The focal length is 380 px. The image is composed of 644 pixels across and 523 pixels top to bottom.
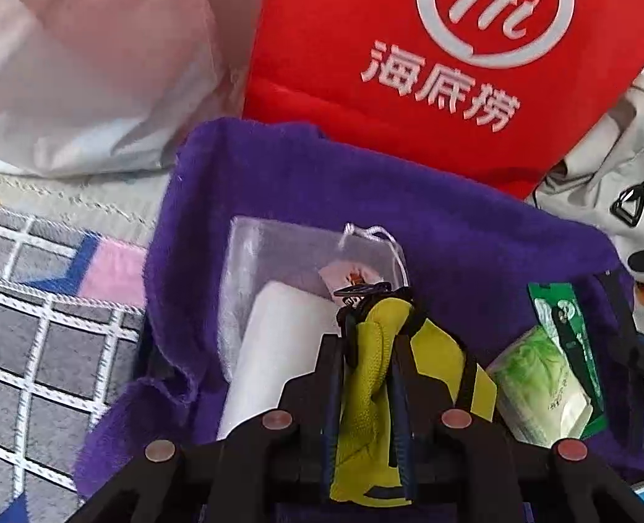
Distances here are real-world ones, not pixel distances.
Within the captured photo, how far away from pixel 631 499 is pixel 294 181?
21.3cm

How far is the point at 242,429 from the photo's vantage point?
0.256ft

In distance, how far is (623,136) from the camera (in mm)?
219

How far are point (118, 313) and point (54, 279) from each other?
4.5cm

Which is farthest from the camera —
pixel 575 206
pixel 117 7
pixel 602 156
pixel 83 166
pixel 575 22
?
pixel 575 206

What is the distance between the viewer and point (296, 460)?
73 millimetres

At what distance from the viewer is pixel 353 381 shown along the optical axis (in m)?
0.112

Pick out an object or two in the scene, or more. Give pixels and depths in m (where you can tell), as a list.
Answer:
- small yellow pouch (369,402): 0.107 m
- white plastic bag (59,5)
- purple towel (431,216): 0.246 m
- drawstring (375,232): 0.232 m
- green wipes pack (540,389): 0.182 m

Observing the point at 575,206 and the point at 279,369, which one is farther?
the point at 575,206

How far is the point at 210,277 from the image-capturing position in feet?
0.608

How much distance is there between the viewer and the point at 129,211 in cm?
20.2

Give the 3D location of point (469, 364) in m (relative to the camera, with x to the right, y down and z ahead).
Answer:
(0.065, 0.047, 0.158)

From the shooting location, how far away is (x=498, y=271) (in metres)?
0.253

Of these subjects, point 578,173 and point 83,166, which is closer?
point 83,166

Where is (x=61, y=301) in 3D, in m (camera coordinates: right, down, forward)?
(-0.138, 0.022, 0.165)

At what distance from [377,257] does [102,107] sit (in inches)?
6.84

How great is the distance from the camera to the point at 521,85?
0.182 metres

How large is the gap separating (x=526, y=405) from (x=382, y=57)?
210 millimetres
